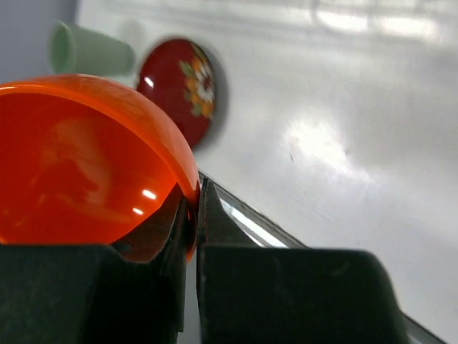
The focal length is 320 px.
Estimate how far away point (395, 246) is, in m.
0.28
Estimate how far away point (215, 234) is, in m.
0.08
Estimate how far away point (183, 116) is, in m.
0.43
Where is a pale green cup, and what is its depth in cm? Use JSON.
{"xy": [80, 50], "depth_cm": 42.7}
